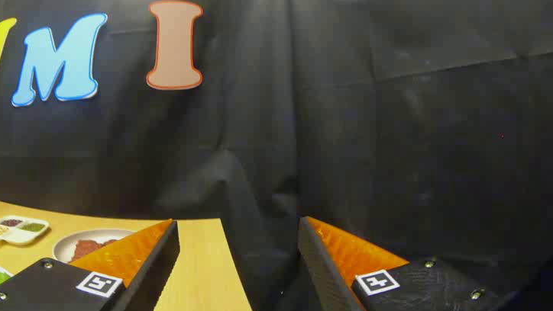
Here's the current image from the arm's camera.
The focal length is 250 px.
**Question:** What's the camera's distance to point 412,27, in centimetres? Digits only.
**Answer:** 45.2

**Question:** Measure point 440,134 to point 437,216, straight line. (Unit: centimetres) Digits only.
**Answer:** 21.4

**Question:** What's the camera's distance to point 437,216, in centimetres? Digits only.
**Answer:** 48.3

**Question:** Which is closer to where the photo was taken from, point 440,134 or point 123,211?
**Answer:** point 440,134

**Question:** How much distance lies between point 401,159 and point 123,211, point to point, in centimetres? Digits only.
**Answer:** 74.6

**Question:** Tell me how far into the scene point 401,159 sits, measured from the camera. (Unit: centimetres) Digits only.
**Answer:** 53.4

